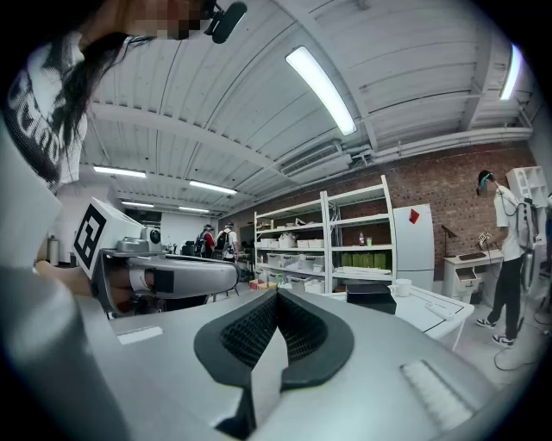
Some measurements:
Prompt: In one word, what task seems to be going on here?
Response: Unclear

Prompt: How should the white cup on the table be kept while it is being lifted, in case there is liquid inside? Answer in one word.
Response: Upright

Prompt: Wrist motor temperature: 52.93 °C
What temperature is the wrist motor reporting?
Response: 52.93 °C

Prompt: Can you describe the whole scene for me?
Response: This is a wide fisheye view of an indoor workspace with a white ceiling, long bright lights and a brick wall. White shelving units hold bins and other items, and several people are standing around the room. A grey device with a dark ribbed opening fills the foreground.

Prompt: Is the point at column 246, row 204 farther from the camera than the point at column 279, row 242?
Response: Yes

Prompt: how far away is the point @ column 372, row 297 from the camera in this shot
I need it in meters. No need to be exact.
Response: 0.6

